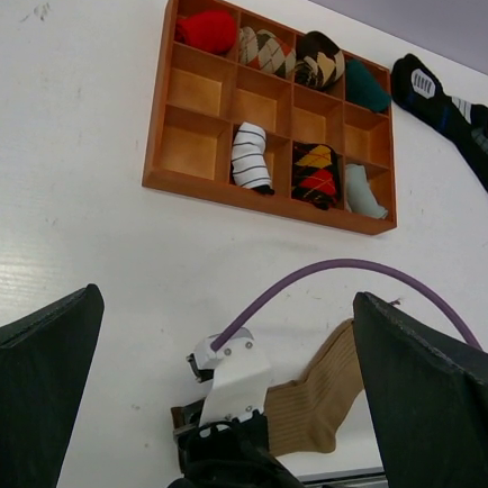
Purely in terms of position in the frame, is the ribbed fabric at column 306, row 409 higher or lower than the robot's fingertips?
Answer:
lower
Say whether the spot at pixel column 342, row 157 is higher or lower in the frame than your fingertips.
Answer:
higher
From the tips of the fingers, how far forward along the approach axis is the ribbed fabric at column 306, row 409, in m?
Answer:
0.108 m
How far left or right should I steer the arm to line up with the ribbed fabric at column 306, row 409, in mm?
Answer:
81 mm to the right
